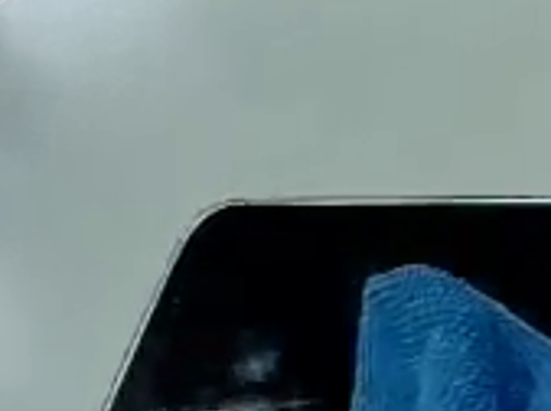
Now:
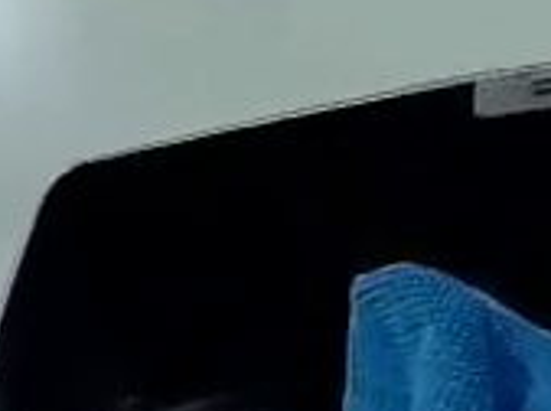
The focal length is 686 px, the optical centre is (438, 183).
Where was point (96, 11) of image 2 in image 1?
[241, 1]
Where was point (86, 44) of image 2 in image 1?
[228, 37]
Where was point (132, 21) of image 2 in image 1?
[285, 19]
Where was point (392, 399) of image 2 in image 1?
on the gripper
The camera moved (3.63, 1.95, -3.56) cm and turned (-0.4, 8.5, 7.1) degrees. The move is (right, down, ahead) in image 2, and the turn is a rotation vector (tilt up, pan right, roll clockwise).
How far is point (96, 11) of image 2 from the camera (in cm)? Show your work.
Same point in image 1: (241, 1)
Lens distortion: too large to triangulate
Depth ≈ 36.0 cm
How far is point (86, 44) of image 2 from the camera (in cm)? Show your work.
Same point in image 1: (228, 37)
Lens distortion: too large to triangulate
Depth ≈ 33.9 cm
